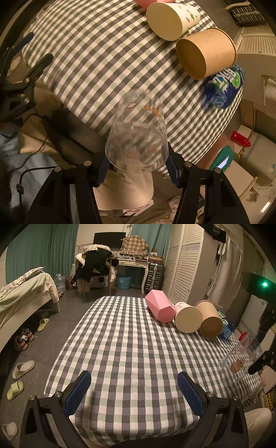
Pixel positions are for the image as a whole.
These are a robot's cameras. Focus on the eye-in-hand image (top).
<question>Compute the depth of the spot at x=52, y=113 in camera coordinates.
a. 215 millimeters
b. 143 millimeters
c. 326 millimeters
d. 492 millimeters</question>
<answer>d</answer>
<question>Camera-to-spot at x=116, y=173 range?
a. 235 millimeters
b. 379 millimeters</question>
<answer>b</answer>
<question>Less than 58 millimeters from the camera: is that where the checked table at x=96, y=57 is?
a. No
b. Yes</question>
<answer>a</answer>
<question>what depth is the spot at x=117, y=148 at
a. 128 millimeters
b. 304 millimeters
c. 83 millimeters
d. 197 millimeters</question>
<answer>c</answer>
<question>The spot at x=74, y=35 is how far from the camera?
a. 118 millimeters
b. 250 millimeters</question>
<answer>a</answer>
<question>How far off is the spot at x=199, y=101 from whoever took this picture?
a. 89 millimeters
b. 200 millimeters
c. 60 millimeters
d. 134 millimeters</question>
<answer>b</answer>
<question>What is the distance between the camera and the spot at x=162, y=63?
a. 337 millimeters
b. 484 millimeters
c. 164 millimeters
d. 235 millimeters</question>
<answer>c</answer>
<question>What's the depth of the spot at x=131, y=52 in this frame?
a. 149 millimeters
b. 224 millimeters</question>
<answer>a</answer>
